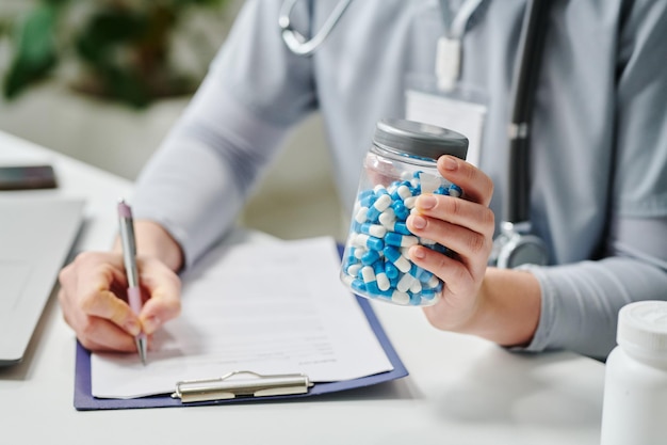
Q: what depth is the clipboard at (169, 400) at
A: Roughly 88.4 cm from the viewpoint.
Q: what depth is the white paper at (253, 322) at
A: Roughly 99.2 cm from the viewpoint.
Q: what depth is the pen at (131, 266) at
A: Roughly 97.5 cm from the viewpoint.
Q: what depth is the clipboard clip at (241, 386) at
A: Roughly 88.6 cm from the viewpoint.
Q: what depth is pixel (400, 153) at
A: Roughly 83.7 cm from the viewpoint.
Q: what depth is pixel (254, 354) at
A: Roughly 94.1 cm from the viewpoint.
